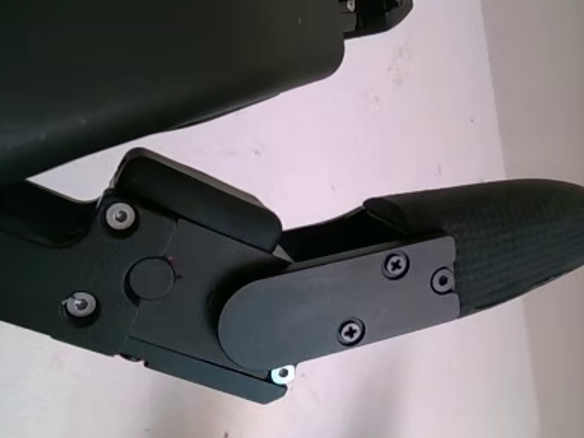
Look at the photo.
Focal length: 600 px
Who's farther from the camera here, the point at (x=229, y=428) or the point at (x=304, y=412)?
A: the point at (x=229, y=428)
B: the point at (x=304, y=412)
B
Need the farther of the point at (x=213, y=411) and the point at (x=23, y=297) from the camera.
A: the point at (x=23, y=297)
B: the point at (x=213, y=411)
B
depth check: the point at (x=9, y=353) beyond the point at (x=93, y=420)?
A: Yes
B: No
B
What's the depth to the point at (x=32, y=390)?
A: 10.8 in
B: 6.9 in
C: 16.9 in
B
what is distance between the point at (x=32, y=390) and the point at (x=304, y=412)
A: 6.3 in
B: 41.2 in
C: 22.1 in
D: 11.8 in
A
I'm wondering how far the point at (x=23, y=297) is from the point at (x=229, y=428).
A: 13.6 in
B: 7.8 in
B
